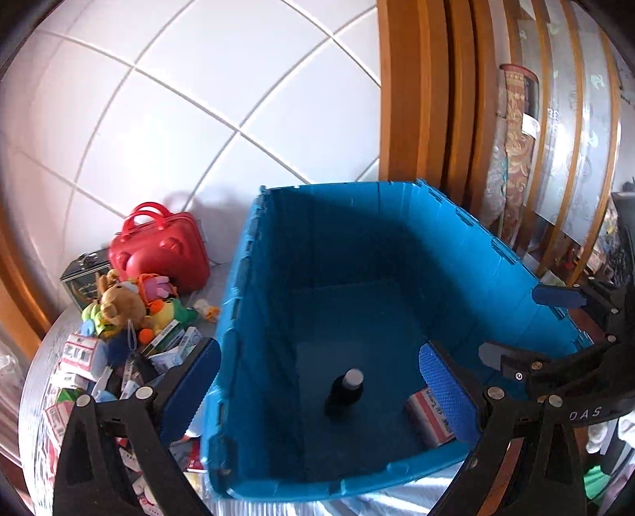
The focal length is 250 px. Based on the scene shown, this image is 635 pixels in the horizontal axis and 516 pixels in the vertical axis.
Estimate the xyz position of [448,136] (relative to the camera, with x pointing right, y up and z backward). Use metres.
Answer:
(0.434, 0.411, -0.676)

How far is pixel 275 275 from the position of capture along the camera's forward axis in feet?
1.504

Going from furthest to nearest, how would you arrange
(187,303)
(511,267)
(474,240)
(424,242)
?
(187,303) > (424,242) > (474,240) > (511,267)

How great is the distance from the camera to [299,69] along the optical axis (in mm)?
559

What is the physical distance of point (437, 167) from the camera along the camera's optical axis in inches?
27.52

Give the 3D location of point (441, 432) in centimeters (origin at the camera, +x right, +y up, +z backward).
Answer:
(20.1, -27.9, -29.0)

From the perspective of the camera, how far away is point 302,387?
442 mm

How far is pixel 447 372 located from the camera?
83 mm

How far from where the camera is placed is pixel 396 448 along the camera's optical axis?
1.064ft

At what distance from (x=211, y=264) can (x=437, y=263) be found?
69.0 centimetres

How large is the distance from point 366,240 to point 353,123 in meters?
0.384

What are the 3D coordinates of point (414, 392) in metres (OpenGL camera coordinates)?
(0.194, -0.264, -0.415)

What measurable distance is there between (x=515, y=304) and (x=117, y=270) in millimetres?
873

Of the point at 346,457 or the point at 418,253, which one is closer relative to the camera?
the point at 346,457

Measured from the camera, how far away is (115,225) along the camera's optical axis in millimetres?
606

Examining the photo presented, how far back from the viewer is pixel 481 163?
2.437ft

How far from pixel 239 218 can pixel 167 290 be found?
0.319 metres

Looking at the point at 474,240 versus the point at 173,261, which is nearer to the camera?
the point at 474,240

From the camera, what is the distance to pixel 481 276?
347 mm

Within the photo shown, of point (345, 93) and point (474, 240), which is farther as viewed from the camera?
point (345, 93)

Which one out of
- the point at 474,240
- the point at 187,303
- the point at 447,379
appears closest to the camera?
the point at 447,379

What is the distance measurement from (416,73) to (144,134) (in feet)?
2.630

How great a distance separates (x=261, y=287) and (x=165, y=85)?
24.98 inches
